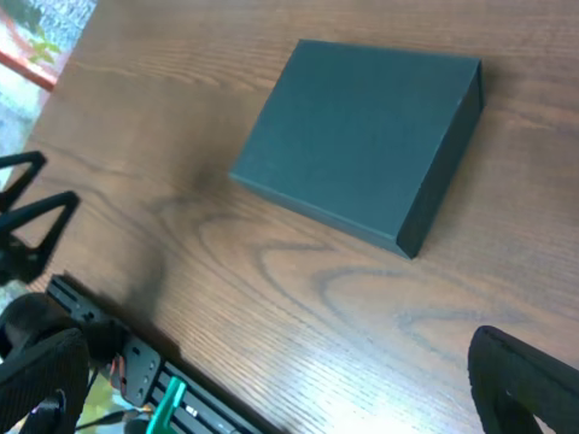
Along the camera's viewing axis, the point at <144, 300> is 22.0 inches out.
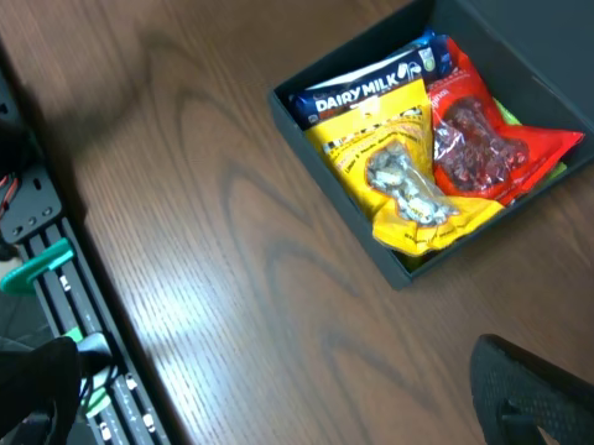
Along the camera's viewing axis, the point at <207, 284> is 15.3 inches out.
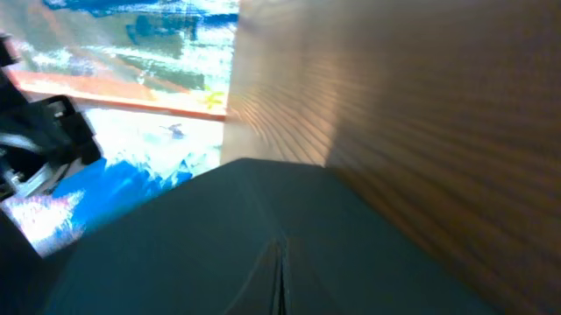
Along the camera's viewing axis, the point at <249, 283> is 2.6 inches out.
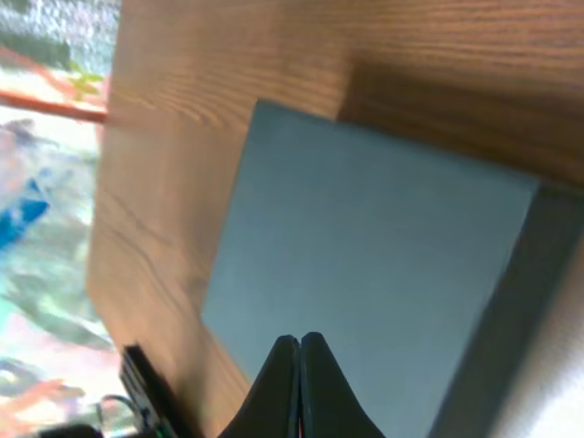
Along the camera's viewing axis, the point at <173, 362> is 22.7 inches out.
